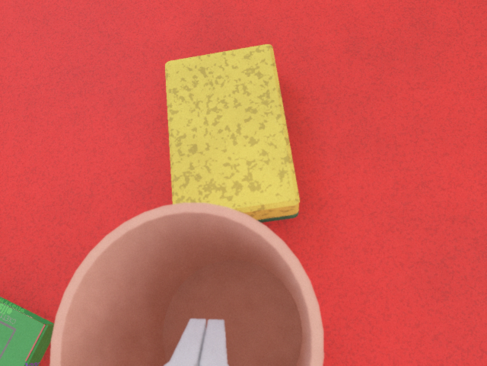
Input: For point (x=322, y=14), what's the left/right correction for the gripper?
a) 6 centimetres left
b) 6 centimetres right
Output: b
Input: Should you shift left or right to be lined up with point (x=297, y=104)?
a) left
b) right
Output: b
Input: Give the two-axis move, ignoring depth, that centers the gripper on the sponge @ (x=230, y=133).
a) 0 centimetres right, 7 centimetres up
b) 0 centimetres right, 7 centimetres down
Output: a
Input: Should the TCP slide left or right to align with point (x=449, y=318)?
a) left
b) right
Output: b
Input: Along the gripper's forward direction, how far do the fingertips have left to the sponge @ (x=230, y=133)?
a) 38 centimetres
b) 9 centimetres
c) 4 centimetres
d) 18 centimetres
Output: b
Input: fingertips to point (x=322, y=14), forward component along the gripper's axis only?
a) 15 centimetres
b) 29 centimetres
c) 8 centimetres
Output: a
